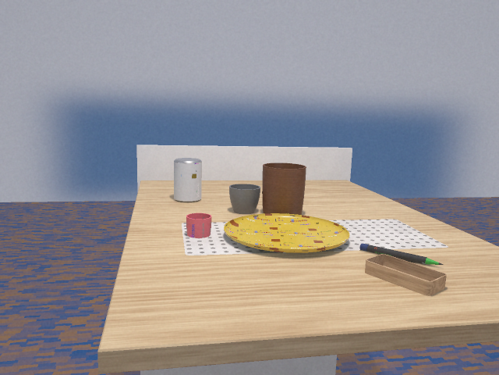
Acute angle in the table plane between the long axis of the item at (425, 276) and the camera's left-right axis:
50°
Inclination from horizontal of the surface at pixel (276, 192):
88°
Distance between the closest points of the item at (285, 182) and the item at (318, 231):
0.007 meters
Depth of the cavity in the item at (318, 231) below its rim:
0.015 meters
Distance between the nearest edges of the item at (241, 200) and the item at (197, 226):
0.159 meters
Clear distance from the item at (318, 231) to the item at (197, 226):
0.025 meters
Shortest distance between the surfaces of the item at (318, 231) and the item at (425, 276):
0.083 meters
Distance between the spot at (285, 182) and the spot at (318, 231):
0.141 meters
